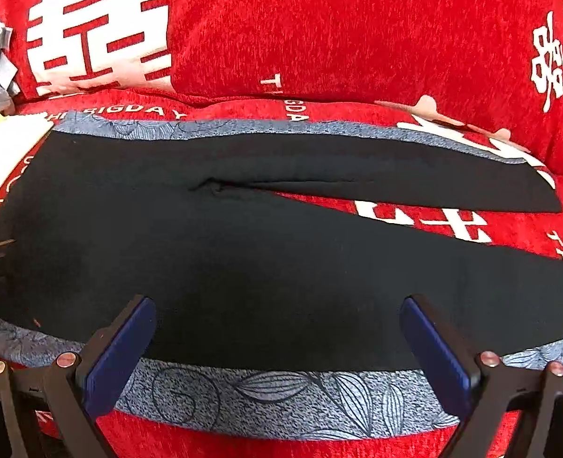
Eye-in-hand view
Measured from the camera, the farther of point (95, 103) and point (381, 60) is point (95, 103).
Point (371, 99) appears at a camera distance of 422 millimetres.
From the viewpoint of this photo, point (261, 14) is 338 millimetres away.
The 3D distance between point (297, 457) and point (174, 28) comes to 556 millimetres.
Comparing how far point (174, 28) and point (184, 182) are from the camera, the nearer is point (184, 182).
